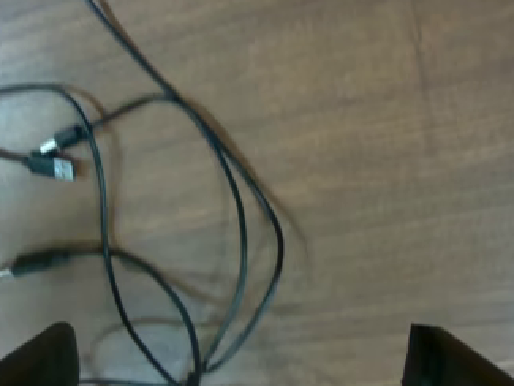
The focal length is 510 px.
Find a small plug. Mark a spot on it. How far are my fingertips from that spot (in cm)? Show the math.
Where the fingertips would meet: pixel (248, 350), depth: about 9.5 cm
Small plug: pixel (56, 168), depth: about 32.5 cm
Forward = object depth - fingertip depth = 32.5 - 9.5 = 23.0 cm
Right of the fingertips: about -12.2 cm
Down from the fingertips: about -3.1 cm
Total distance = sqrt(forward^2 + right^2 + down^2) = sqrt(23.0^2 + (-12.2)^2 + (-3.1)^2) = 26.2 cm
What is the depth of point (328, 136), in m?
0.297
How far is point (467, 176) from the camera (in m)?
0.288
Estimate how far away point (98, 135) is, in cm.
31.8
